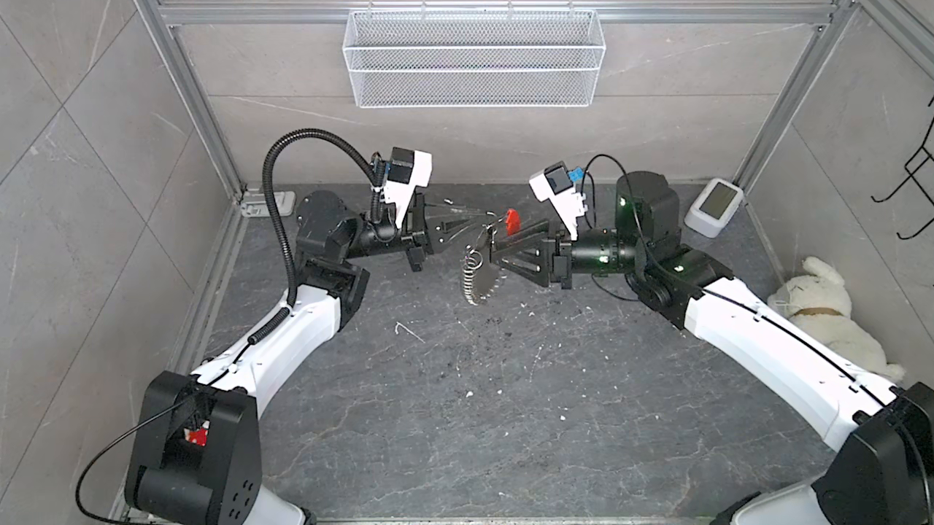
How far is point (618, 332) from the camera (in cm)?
99.4
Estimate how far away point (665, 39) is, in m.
1.002
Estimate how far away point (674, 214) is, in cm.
59.5
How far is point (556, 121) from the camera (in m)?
1.144
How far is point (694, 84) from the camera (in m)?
1.072
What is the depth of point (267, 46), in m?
1.004
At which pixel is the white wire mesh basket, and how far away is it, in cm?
(389, 64), 96.3 cm
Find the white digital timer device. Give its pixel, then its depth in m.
(709, 215), 1.127 m
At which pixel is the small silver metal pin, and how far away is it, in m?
(398, 324), 1.002 m
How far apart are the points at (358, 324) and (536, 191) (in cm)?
50.9
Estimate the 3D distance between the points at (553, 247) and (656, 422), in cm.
44.2
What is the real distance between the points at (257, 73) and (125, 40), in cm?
23.7
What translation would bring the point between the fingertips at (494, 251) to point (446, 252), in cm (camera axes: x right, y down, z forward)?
-6.3, 0.0, -2.0
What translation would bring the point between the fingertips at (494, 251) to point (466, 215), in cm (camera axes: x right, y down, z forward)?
-3.7, -4.7, -4.7
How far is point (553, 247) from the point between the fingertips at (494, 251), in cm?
9.2
